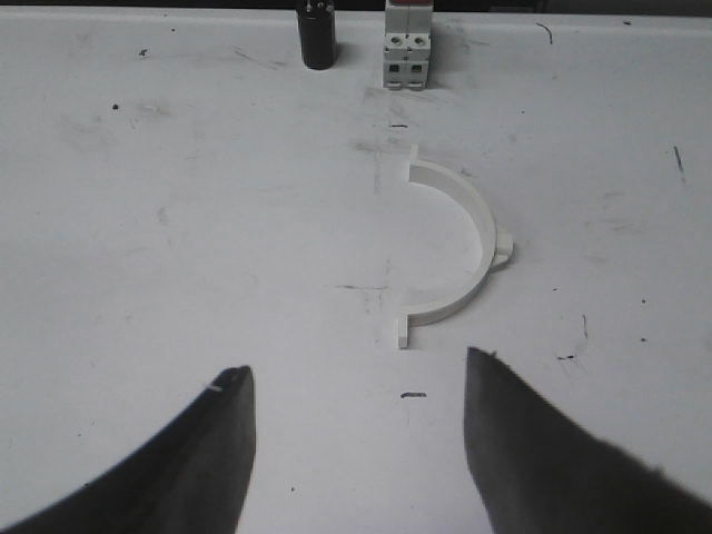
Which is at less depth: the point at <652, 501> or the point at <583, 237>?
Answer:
point at <652, 501>
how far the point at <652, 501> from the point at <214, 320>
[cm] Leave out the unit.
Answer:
32.3
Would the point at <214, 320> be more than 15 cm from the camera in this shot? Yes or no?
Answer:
yes
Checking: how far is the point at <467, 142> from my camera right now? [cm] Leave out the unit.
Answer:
42.7
